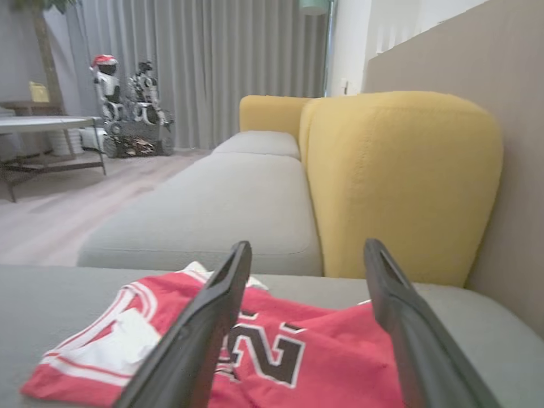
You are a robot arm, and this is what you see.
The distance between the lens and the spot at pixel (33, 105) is 103 in.
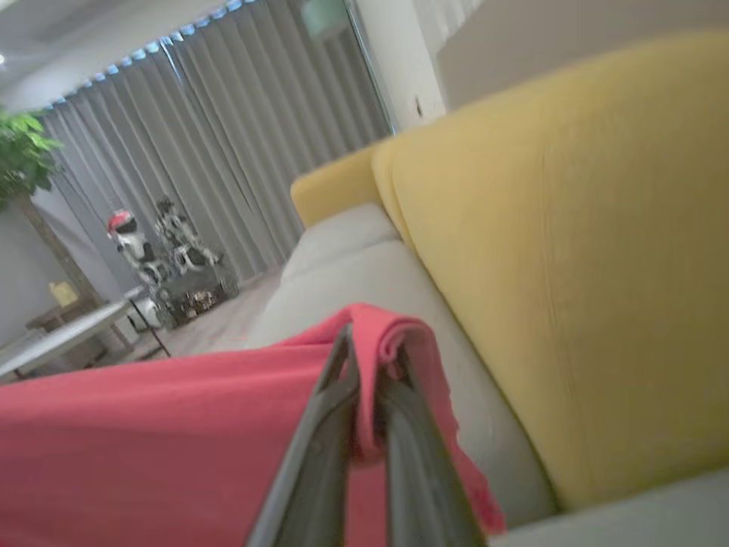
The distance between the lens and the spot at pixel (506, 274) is 14 in.
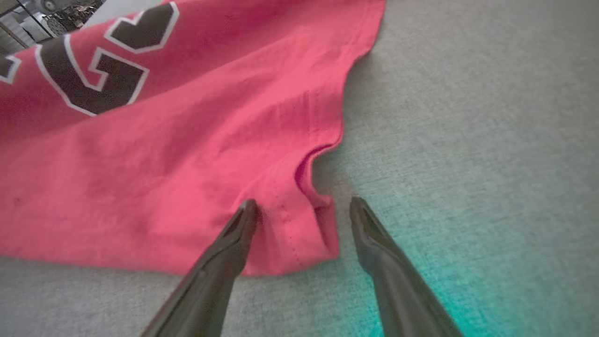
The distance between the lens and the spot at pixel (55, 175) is 5 in.
